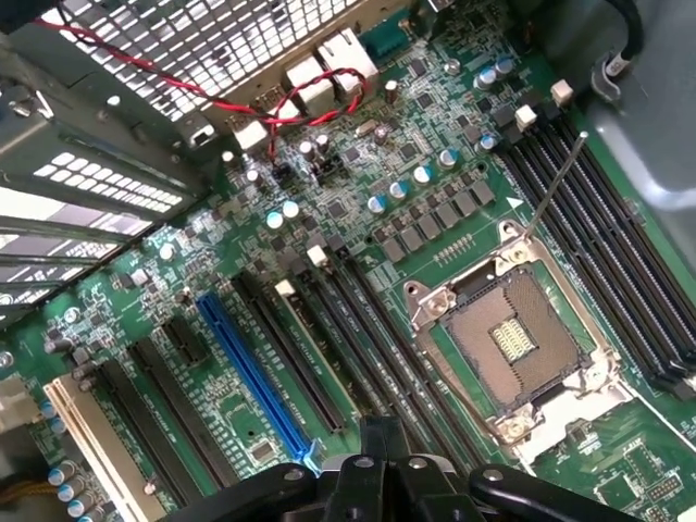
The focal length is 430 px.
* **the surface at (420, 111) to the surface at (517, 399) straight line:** 5.9 inches
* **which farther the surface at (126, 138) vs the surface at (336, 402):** The surface at (336, 402)
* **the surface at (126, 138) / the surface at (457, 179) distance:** 5.8 inches
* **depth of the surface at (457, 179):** 8.4 inches
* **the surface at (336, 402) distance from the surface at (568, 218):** 5.7 inches
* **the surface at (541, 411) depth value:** 8.1 inches
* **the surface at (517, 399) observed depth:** 8.2 inches
